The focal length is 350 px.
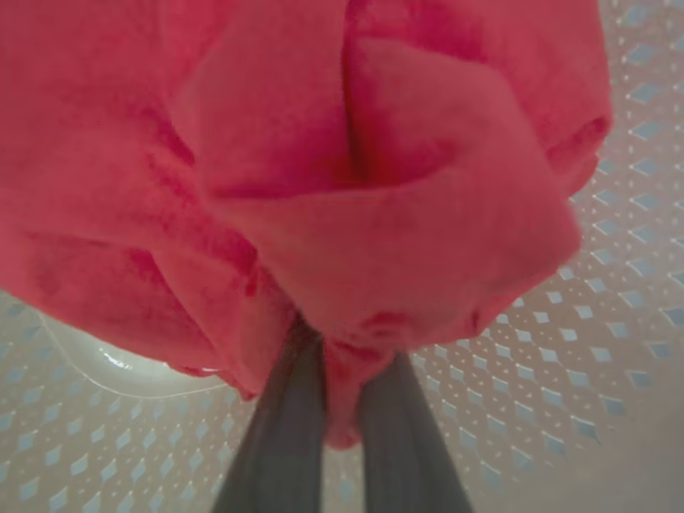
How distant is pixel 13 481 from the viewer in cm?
12.9

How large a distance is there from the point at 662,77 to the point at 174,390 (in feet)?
0.845

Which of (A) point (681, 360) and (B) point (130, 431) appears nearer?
(A) point (681, 360)

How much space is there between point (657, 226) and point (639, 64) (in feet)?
0.201

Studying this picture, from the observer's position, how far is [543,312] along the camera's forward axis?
169mm

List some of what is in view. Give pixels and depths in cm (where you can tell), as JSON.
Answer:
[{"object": "basket", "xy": [618, 314], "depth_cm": 14.4}, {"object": "clothes", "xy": [297, 179]}]

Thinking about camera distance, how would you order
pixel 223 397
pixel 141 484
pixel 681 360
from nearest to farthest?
1. pixel 681 360
2. pixel 141 484
3. pixel 223 397

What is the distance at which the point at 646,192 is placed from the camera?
0.132 m

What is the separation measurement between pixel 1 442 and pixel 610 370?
0.783ft

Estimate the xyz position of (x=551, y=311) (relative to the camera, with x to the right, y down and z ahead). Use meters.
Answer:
(0.100, 0.026, 0.166)

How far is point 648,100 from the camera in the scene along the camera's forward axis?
0.123 m

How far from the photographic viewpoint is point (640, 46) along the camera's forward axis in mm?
118

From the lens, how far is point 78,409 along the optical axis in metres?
0.163

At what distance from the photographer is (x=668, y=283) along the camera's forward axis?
0.128 metres

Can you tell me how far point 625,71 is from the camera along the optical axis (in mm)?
126

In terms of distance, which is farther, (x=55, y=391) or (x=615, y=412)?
(x=55, y=391)

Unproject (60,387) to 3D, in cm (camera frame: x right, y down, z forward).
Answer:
(-12.9, 6.0, 16.2)

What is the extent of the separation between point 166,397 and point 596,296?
0.711 ft
